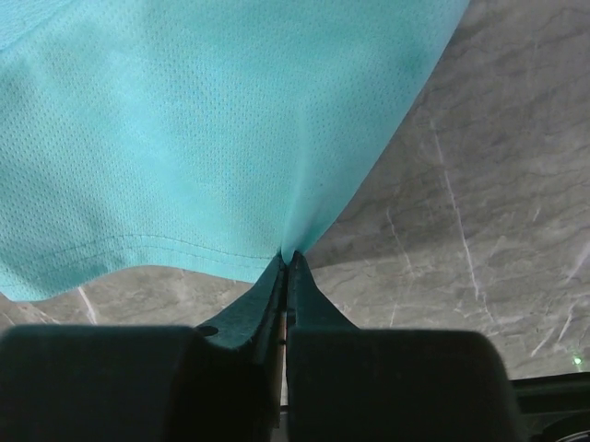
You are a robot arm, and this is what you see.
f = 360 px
[INFO] distance camera to the spot at pixel (234, 261) (inches): 6
[INFO] lens-to-spot at pixel (475, 185) distance (inches): 5
[INFO] the spot at pixel (284, 94) / the spot at pixel (234, 261) distance (inches): 3
[INFO] the spot at pixel (182, 57) camera range (inches): 4
[INFO] the spot at pixel (565, 385) or the spot at pixel (284, 94) nearer camera: spot at pixel (284, 94)
[INFO] camera-to-spot at pixel (261, 50) distance (inches): 4
